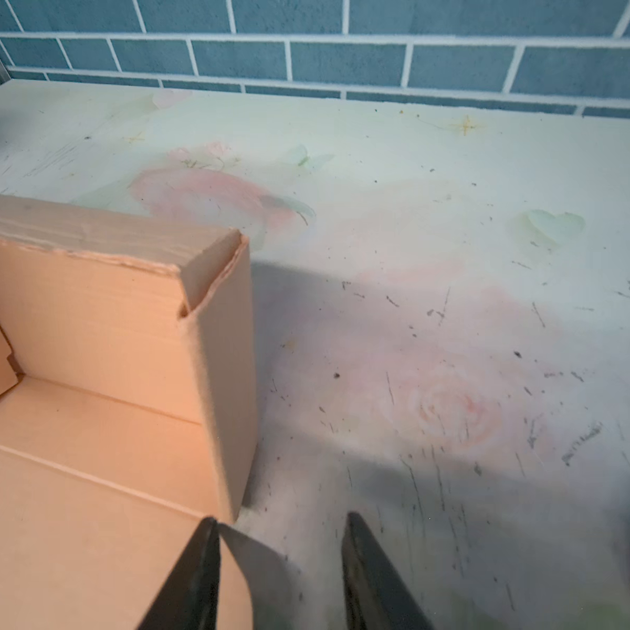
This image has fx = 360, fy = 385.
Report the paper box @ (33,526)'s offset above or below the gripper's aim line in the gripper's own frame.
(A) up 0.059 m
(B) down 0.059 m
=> B
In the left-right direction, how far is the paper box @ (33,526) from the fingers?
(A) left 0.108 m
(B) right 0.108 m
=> A
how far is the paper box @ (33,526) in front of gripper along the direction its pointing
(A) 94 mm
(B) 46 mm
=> B
